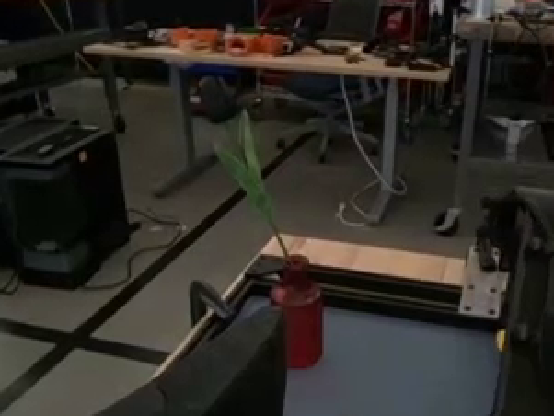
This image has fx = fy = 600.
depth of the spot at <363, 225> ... 9.6 ft
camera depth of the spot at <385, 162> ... 10.3 ft
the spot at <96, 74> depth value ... 15.4 ft
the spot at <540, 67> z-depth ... 9.8 ft
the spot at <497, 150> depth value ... 9.8 ft
